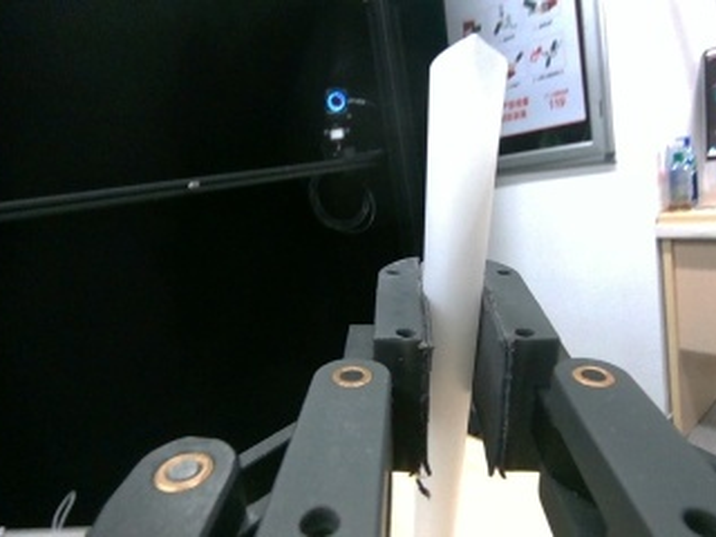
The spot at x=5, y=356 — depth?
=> 1.2 meters
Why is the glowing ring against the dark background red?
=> The glowing ring is blue, not red.
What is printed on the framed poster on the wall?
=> Small pictures and red text
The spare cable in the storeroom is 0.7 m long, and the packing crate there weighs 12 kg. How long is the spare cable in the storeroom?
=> The spare cable is 0.7 m long.
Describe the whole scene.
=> A dark grey gripper holds a long white object upright between its jaws. The left side of the background is mostly black, with a dark horizontal bar and a small glowing light. On the right are a white wall with a framed poster and a light wooden piece of furniture with a bottle on top.
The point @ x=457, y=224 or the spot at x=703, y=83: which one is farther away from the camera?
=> the spot at x=703, y=83
